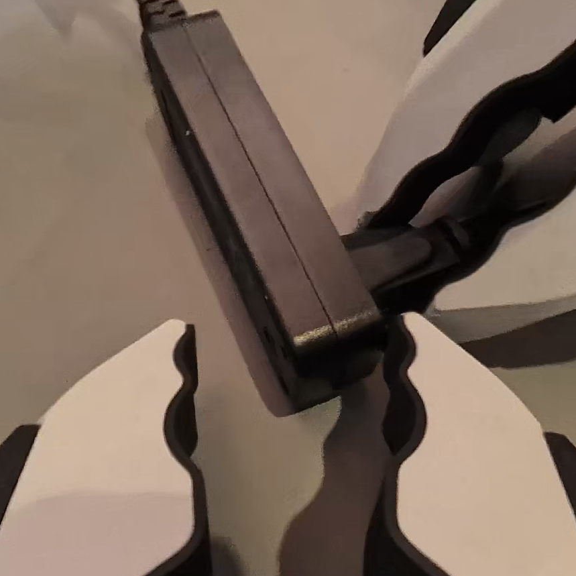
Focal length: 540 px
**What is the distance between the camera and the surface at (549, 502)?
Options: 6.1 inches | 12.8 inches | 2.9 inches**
2.9 inches

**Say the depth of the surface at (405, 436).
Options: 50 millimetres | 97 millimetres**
97 millimetres

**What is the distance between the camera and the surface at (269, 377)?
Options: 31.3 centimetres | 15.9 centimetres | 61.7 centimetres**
15.9 centimetres

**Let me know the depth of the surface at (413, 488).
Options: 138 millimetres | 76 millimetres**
76 millimetres

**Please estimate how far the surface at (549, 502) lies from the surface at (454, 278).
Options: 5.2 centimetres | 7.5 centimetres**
7.5 centimetres

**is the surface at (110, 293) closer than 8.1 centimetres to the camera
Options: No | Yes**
No

